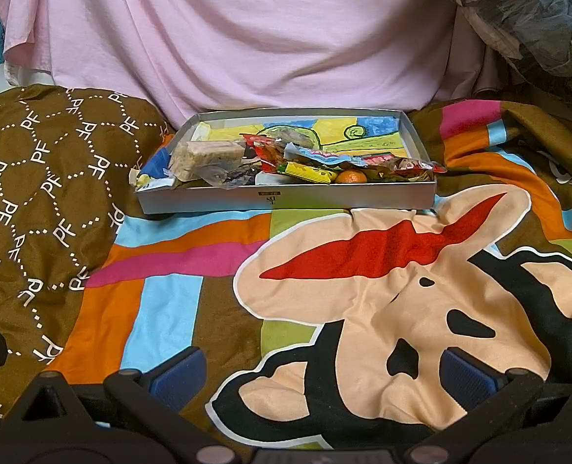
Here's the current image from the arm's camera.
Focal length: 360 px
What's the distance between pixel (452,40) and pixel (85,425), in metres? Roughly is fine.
0.75
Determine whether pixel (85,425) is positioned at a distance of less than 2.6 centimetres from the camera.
No.
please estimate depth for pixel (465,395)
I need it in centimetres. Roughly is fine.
10
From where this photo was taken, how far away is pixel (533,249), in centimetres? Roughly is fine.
25
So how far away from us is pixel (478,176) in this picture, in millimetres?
390
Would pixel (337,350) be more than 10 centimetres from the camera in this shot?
Yes.
